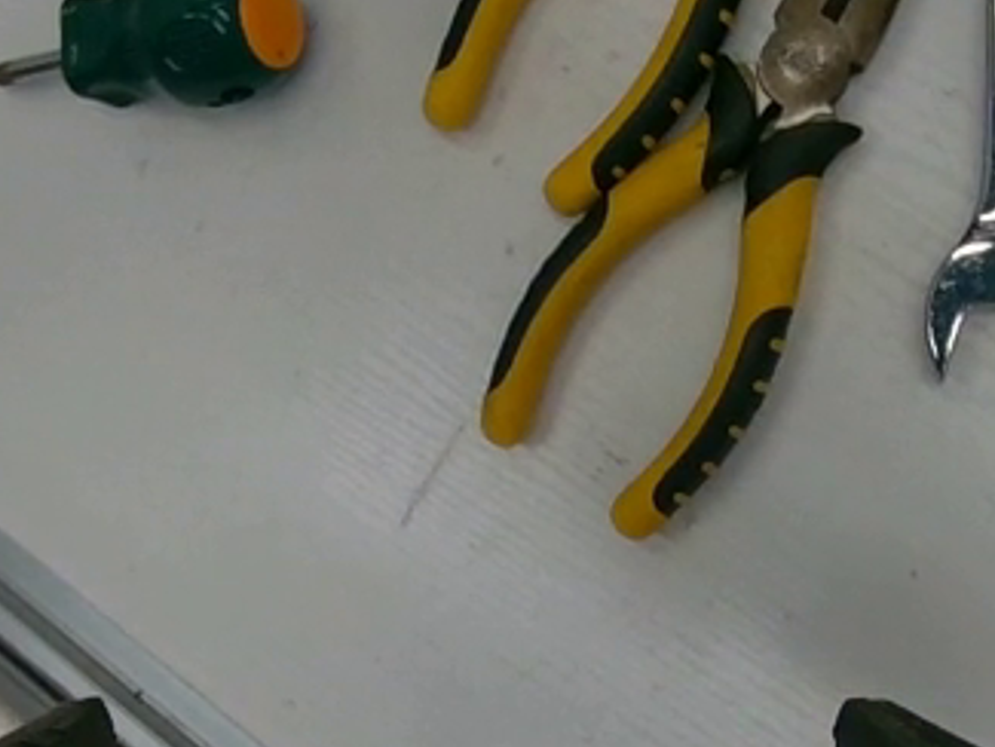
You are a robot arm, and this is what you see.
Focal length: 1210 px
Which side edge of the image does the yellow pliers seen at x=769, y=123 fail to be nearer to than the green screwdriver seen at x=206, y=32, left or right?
Left.
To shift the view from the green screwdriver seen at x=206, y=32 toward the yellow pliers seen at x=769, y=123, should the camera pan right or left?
Right.
